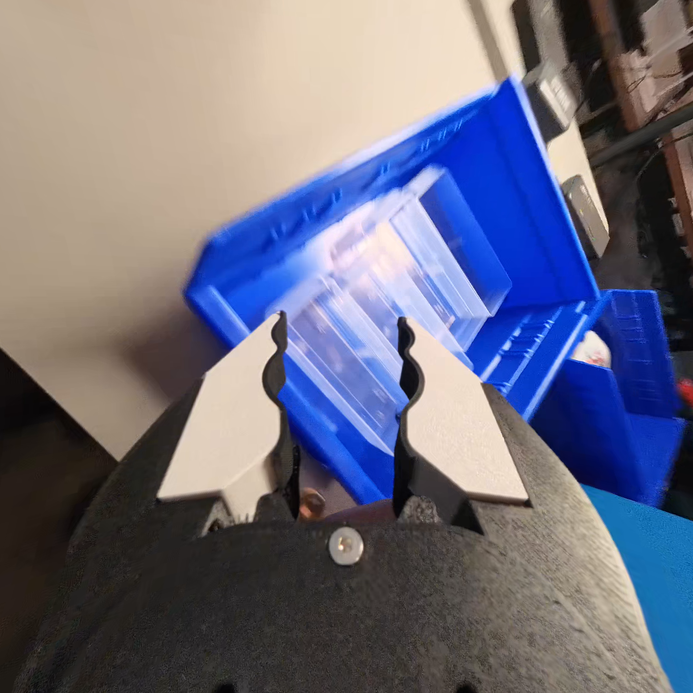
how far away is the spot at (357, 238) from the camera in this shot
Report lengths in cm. 27.4 centimeters.
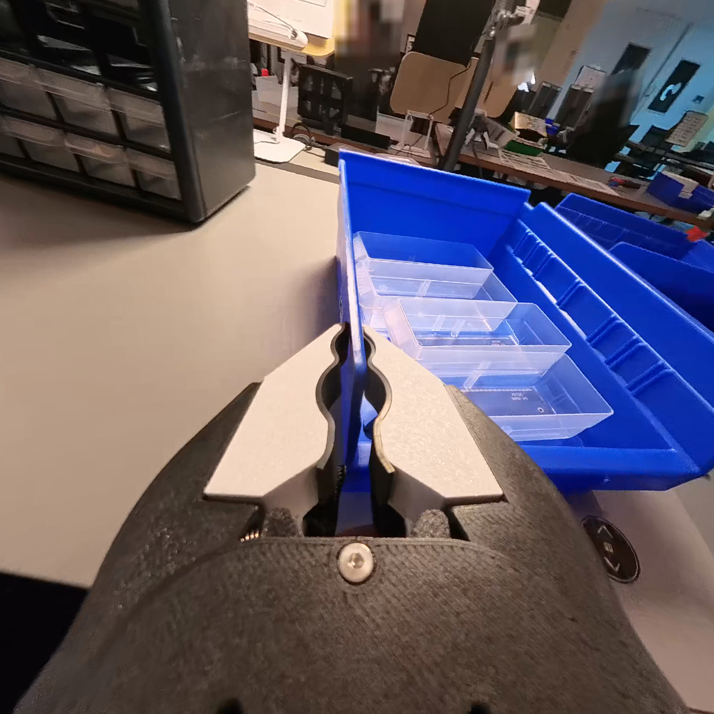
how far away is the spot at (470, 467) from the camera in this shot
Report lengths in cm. 7.2 centimeters.
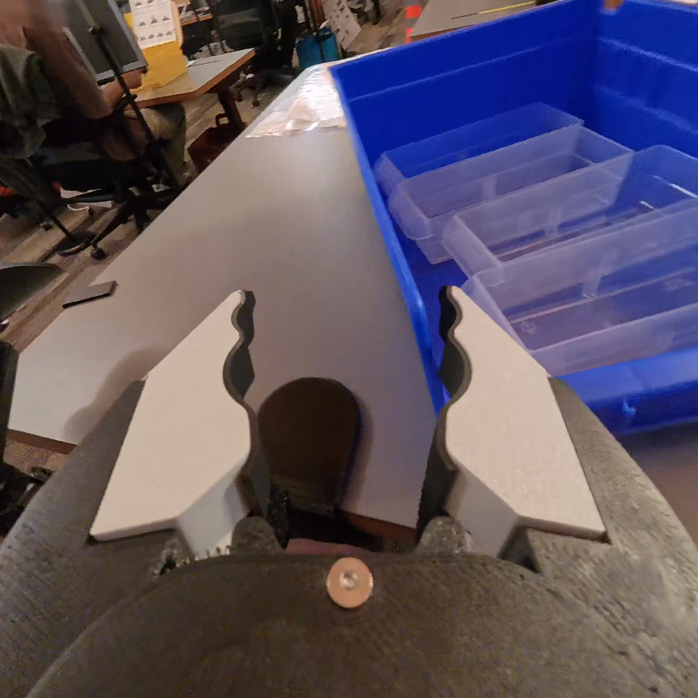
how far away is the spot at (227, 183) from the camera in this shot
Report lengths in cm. 43.0 centimeters.
